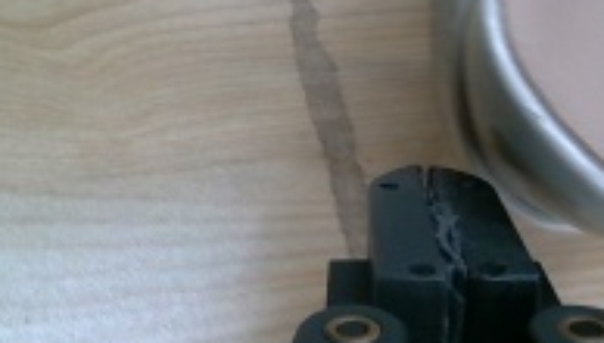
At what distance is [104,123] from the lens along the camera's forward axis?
13.6cm

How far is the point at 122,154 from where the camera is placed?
0.135 metres

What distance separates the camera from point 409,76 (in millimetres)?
164

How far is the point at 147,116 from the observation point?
13.9 centimetres

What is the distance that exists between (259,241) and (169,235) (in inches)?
0.68

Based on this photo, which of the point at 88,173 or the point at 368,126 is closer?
the point at 88,173

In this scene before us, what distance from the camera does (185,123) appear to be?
0.141m

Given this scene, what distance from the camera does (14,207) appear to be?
125mm

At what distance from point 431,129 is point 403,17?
0.032 metres

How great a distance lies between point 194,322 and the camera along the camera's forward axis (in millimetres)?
124

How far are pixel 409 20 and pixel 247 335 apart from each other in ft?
0.298

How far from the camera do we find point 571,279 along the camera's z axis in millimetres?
153

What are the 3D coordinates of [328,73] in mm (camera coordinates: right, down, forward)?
(6, -22, 157)

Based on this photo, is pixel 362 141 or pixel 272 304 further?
pixel 362 141

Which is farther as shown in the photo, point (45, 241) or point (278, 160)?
point (278, 160)

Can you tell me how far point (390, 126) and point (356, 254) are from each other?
33mm

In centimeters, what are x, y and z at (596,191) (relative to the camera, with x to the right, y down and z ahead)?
(3.8, 0.3, 8.5)

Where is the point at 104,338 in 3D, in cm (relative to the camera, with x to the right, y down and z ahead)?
(-3.4, 2.9, 11.9)

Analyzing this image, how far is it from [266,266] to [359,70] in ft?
0.179

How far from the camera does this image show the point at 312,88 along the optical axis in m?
0.154

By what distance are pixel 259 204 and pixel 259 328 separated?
0.026m
